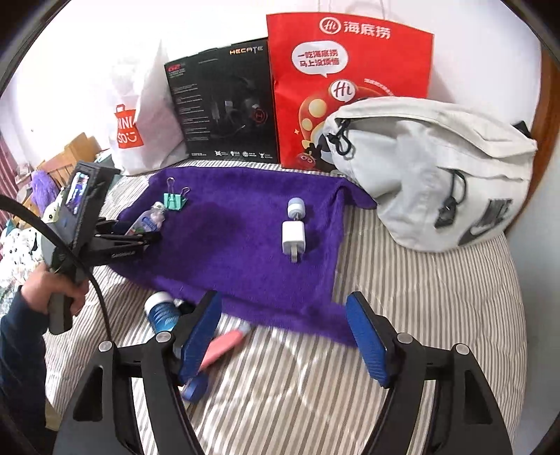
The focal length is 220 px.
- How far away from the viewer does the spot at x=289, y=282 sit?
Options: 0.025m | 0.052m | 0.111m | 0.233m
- 0.233m
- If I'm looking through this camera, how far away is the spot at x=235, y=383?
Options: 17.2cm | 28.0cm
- 17.2cm
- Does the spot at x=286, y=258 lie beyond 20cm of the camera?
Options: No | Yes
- Yes
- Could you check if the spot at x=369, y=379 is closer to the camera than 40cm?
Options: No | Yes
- Yes
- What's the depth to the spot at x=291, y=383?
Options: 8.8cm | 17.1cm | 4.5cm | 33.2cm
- 17.1cm
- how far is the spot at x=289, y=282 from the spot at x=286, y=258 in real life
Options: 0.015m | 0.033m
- 0.033m
